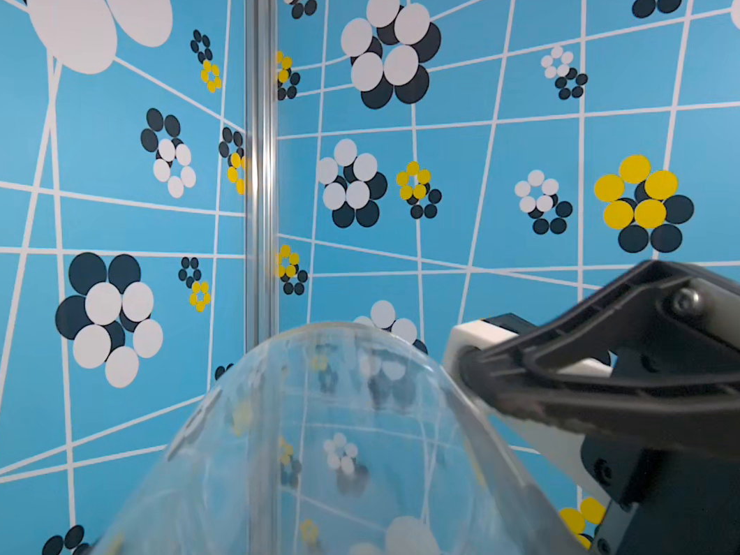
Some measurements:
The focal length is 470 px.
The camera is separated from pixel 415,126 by 609 millimetres.
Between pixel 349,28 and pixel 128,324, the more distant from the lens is pixel 349,28.
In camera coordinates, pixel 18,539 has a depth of 378 millimetres.
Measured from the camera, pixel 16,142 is 380 millimetres away.
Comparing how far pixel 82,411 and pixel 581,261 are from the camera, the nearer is pixel 82,411.
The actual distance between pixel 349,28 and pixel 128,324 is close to 455 millimetres.
